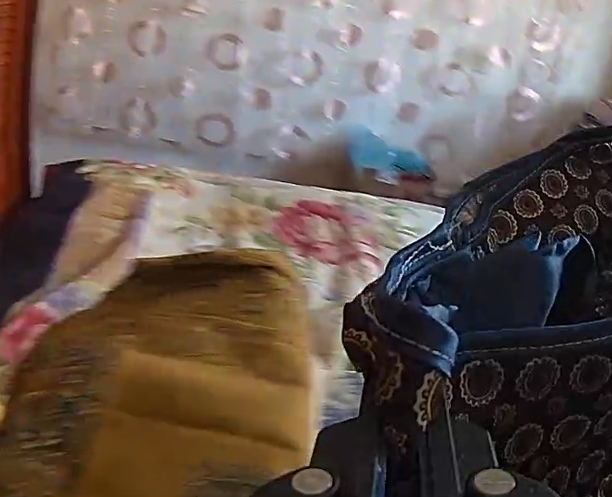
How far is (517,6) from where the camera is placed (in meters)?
1.75

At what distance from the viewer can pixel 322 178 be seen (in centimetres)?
205.5

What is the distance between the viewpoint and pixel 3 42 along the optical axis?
0.80m

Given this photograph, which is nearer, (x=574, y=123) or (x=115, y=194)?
(x=115, y=194)

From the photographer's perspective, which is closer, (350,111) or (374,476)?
(374,476)

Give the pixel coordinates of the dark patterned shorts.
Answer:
[583,364]

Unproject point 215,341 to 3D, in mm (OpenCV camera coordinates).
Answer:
(-55, 55, 293)

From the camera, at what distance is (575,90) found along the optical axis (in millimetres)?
1929

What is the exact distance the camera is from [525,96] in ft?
6.30

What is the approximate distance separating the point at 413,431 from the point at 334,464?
0.067 feet

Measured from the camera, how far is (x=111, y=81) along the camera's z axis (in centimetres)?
179.4

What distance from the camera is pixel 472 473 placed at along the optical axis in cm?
7.9

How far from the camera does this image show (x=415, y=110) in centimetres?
195.8

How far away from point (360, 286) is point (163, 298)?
2.310 ft

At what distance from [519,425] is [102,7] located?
6.562 feet

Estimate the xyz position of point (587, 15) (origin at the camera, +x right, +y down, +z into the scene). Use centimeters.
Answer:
(117.2, -103.8, 176.4)

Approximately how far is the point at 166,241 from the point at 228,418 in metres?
0.78

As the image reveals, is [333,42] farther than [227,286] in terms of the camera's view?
Yes
